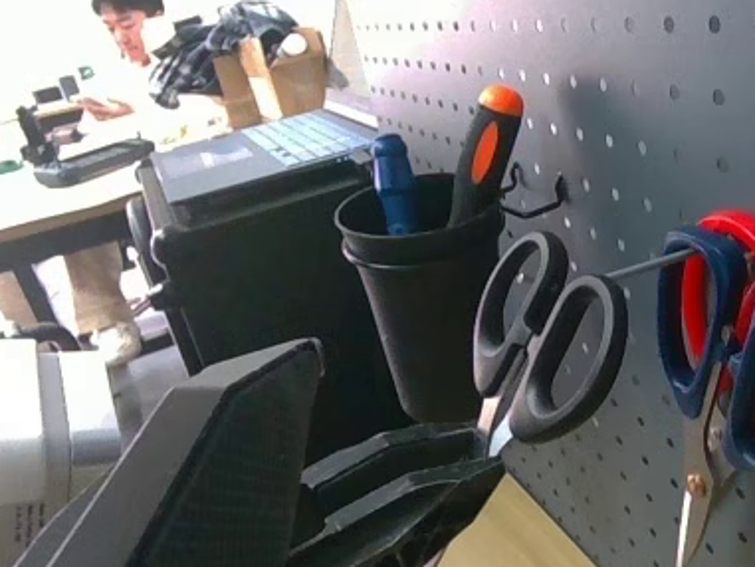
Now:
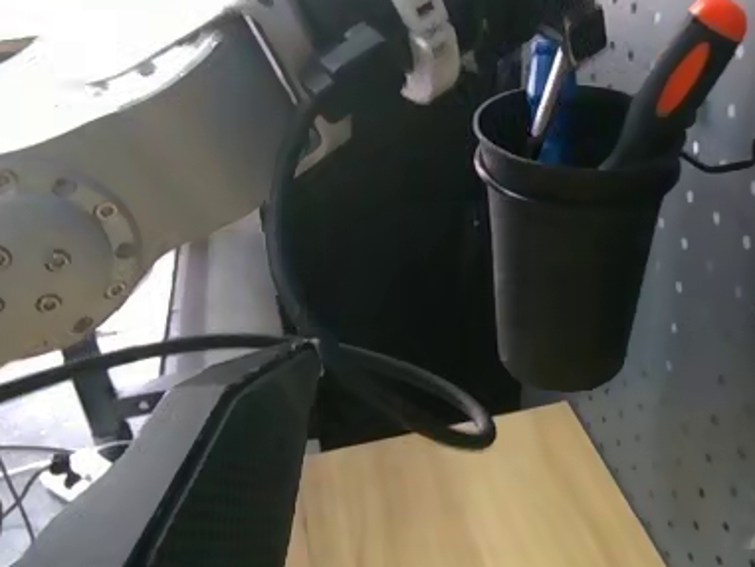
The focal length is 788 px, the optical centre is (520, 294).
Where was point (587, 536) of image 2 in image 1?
[525, 559]
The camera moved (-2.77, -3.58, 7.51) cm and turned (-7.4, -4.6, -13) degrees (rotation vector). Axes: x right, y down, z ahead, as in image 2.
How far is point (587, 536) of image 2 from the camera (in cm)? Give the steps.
In image 1: (525, 559)
Lens distortion: small
With the camera's turn undone = (525, 559) rotated by (7.4, 4.6, 13) degrees = (540, 452)
Shift in y = 452 − 536 = -84 px
Pixels from centre = 452 − 294 = 158 px
Depth = (focal length × move down − pixels from centre × move ahead) ÷ shift = (788 × (-3.58) − 158 × 7.51) ÷ (-84) = (-2821.04 − 1186.58) ÷ (-84) = -4007.62 ÷ (-84) = 47.7 cm
